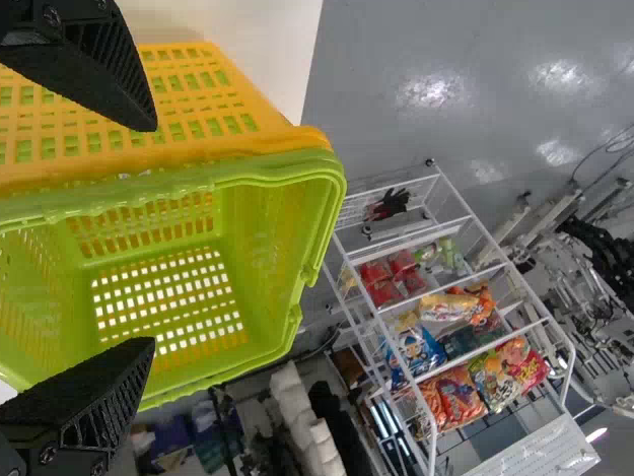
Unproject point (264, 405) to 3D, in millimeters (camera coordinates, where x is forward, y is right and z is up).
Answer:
(3189, -422, -1340)

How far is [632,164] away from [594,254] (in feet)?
2.836

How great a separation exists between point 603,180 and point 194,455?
4.995m

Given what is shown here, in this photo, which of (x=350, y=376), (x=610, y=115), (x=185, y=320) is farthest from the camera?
(x=350, y=376)

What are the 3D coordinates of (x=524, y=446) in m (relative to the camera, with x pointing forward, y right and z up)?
(1.558, 0.817, -0.818)

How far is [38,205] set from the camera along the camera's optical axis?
0.181 metres

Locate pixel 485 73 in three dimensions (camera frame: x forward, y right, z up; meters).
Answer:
(1.698, 0.726, 0.709)

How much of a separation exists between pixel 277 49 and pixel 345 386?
386.7cm

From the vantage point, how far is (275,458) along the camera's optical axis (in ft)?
9.381

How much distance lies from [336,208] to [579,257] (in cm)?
371.1

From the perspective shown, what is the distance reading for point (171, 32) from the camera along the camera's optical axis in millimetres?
355

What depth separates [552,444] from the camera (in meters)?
1.580

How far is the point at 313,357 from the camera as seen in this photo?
4.058m

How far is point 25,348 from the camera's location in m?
0.320

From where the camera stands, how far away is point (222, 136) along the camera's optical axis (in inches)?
9.37

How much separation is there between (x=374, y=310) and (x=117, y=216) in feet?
3.833

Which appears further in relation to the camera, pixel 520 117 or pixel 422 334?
pixel 520 117

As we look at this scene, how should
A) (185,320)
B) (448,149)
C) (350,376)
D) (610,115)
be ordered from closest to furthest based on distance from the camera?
(185,320) → (448,149) → (610,115) → (350,376)

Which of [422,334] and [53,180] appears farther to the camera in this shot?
[422,334]

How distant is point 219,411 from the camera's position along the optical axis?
124.19 inches

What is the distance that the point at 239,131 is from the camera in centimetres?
26.1

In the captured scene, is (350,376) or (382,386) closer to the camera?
(382,386)

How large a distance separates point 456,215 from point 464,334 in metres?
0.955
